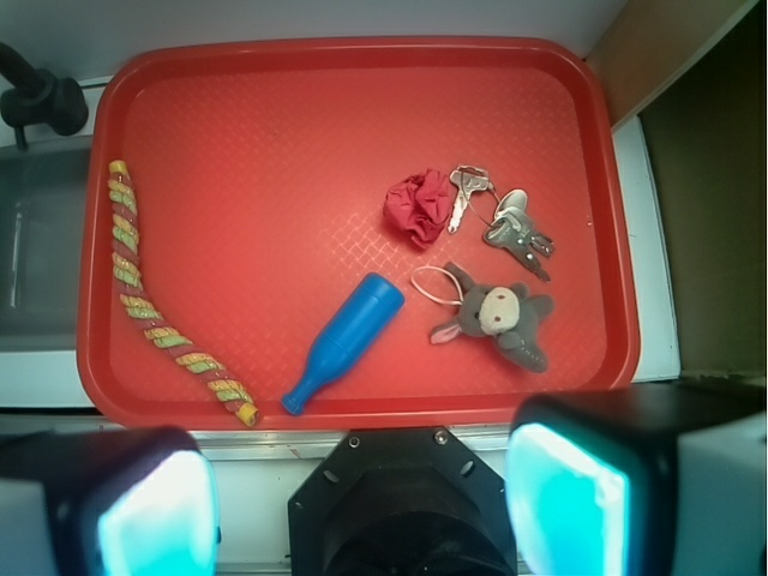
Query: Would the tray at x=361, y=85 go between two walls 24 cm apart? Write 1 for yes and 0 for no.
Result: 0
